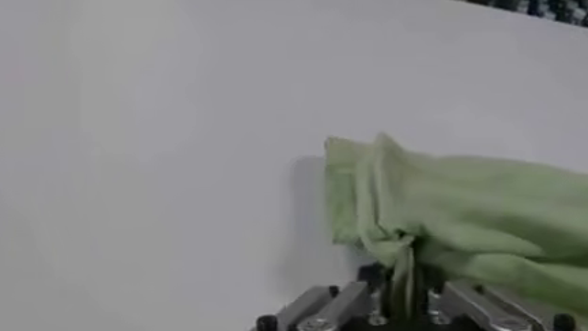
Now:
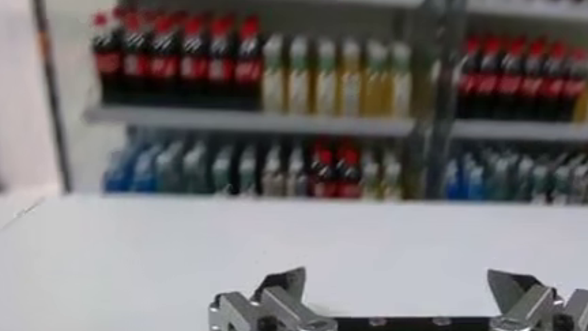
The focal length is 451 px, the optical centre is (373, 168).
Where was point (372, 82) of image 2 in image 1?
out of view
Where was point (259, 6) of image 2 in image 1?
out of view
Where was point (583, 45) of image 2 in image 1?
out of view
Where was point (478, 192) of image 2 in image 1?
hidden
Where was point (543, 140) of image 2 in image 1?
out of view
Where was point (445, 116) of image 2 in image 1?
out of view
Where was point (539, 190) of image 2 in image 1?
out of view
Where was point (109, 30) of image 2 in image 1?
out of view
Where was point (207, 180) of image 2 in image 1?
out of view
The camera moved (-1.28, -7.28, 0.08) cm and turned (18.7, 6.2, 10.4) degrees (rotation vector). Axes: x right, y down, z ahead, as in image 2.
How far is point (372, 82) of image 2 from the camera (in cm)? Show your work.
Same point in image 1: out of view, so can't triangulate
Depth ≈ 128.4 cm
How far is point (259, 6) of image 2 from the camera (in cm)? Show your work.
Same point in image 1: out of view, so can't triangulate
Depth ≈ 140.7 cm
